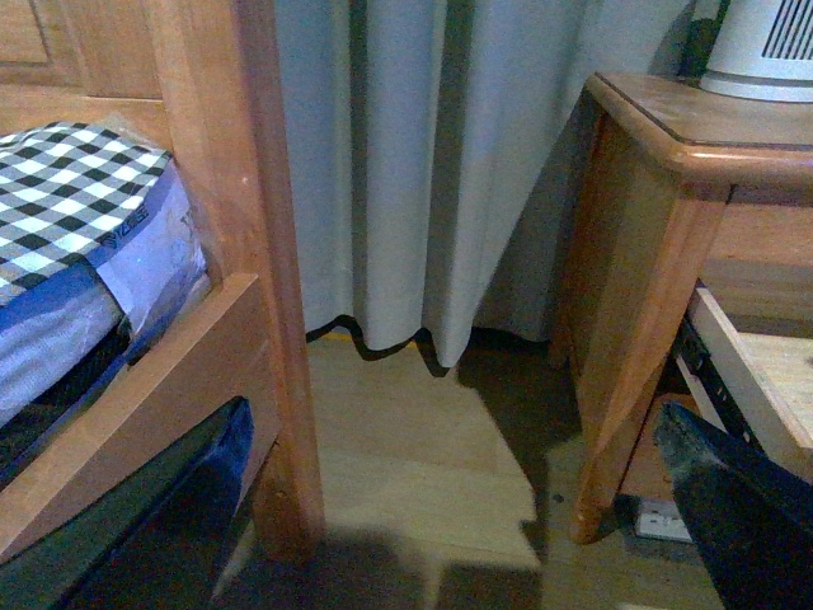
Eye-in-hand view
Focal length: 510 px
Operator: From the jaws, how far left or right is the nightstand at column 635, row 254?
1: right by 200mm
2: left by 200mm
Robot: 1: right by 200mm
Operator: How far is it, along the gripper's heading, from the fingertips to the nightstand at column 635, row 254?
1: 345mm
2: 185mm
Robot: 1: 345mm
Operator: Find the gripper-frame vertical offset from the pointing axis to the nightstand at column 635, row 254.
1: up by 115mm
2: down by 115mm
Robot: 2: down by 115mm
